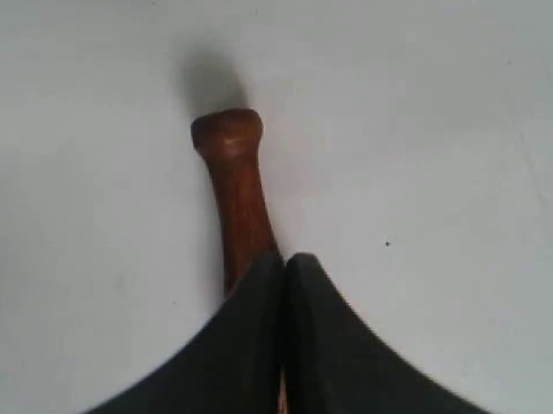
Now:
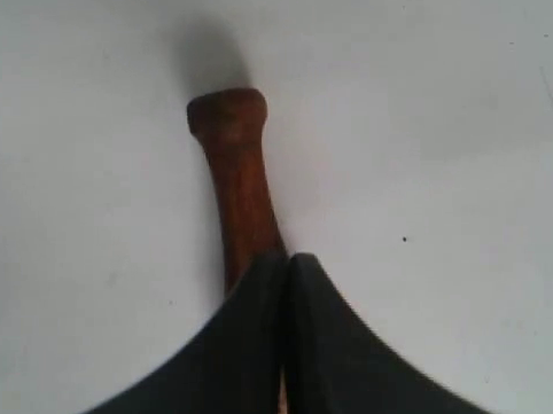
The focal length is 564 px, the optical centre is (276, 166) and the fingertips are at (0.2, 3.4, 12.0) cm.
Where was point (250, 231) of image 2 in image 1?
[248, 237]
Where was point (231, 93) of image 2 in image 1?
[230, 113]
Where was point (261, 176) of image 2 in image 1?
[257, 185]
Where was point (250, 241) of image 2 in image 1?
[248, 247]
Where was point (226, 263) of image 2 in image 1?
[226, 268]
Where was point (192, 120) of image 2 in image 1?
[195, 137]
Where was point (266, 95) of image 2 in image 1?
[262, 116]
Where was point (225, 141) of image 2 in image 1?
[225, 156]
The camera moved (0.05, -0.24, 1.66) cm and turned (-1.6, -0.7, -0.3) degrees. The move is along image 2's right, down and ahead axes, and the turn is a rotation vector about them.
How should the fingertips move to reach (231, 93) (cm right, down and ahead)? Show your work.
Same point in image 1: (230, 113)
Lens distortion: small
Corrected for the turn = (230, 113) rotated by (1.6, 0.7, 0.3) degrees = (237, 97)
Disparity in x = 237 - 231 = 6 px, too small to triangulate
Estimated depth ≈ 16.8 cm
Right of the camera = (x - centre x) × depth / focal length = (231 - 276) × 16.8 / 564 = -1.3 cm
Down from the camera = (y - centre y) × depth / focal length = (93 - 166) × 16.8 / 564 = -2.2 cm
Offset = (right, down, depth) - fingertips = (-1.3, -2.2, 16.8) - (0.2, 3.4, 12.0) = (-1.5, -5.6, 4.8) cm
Is that point where the fingertips would close? no
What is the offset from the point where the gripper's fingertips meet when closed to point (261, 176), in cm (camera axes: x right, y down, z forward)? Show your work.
Same point in image 1: (257, 185)
Lens distortion: small
Corrected for the turn = (257, 185) rotated by (1.6, 0.7, 0.3) degrees = (264, 169)
Disparity in y = 169 - 176 = -7 px, too small to triangulate
Estimated depth ≈ 17.3 cm
Right of the camera = (x - centre x) × depth / focal length = (261 - 276) × 17.3 / 564 = -0.5 cm
Down from the camera = (y - centre y) × depth / focal length = (176 - 166) × 17.3 / 564 = 0.3 cm
Offset = (right, down, depth) - fingertips = (-0.5, 0.3, 17.3) - (0.2, 3.4, 12.0) = (-0.7, -3.1, 5.3) cm
Is that point where the fingertips would close? no
